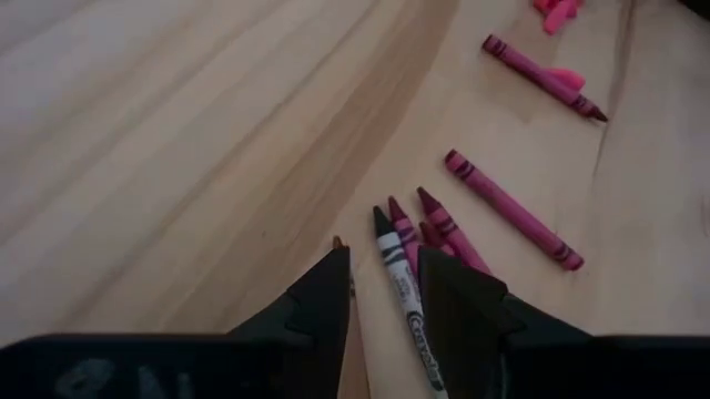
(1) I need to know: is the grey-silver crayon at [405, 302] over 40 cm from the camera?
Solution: nope
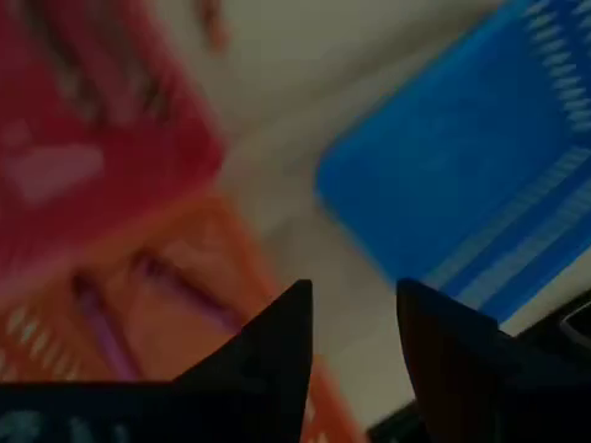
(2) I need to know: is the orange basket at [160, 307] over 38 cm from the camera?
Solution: nope
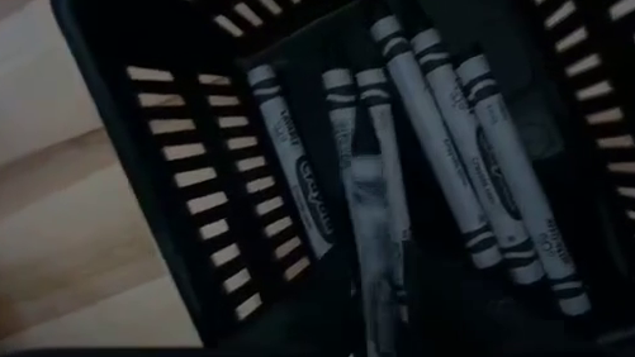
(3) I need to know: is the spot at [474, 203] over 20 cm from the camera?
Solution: nope
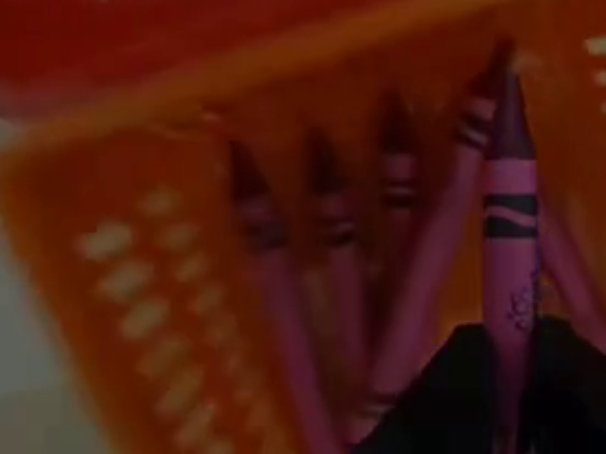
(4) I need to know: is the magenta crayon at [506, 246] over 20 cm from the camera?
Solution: nope
